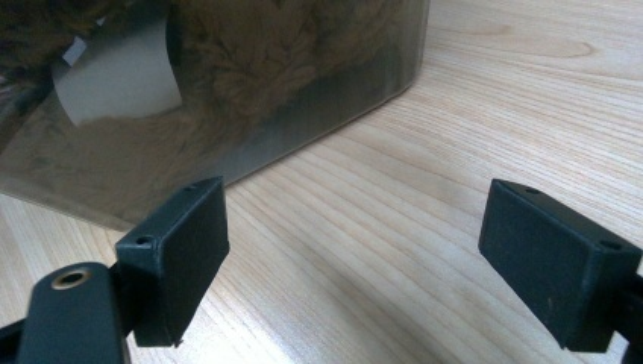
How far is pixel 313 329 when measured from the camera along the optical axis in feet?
0.423

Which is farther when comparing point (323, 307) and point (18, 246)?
point (18, 246)

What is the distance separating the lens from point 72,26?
92mm

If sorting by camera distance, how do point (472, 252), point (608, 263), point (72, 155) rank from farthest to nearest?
point (472, 252) > point (72, 155) > point (608, 263)

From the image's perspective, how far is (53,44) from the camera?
93 millimetres

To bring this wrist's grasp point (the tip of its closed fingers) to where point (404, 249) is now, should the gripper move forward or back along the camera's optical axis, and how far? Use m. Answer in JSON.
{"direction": "forward", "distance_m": 0.024}

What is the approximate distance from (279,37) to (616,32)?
171 mm

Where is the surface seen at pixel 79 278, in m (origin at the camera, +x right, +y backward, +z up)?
(-0.046, -0.062, -0.018)

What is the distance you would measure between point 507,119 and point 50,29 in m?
0.176

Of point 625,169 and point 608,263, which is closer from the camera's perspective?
point 608,263

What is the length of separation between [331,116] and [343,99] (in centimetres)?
1.1

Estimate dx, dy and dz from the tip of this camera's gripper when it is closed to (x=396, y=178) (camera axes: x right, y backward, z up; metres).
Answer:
(0.026, -0.042, 0.008)

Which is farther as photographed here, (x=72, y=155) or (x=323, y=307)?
(x=323, y=307)

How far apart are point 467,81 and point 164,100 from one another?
0.148m

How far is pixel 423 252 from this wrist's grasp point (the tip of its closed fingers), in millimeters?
45

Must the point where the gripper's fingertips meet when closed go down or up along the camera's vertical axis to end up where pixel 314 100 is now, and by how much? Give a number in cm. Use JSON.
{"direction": "up", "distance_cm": 4.4}

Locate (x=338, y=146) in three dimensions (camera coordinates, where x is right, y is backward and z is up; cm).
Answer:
(0.9, -17.3, 1.8)

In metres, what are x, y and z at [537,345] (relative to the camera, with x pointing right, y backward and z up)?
(0.072, -0.109, -0.055)

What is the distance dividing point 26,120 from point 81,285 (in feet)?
0.203

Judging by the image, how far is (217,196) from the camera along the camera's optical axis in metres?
0.090

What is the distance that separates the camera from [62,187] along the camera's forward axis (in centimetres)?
10.6

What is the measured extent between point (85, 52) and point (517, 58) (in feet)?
0.629

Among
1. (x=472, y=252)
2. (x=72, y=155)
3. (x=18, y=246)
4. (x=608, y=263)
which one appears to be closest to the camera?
(x=608, y=263)

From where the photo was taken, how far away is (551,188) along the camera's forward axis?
13.4 cm

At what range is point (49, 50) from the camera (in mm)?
93

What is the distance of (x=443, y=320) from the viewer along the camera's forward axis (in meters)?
0.120

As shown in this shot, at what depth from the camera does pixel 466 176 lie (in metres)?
0.146
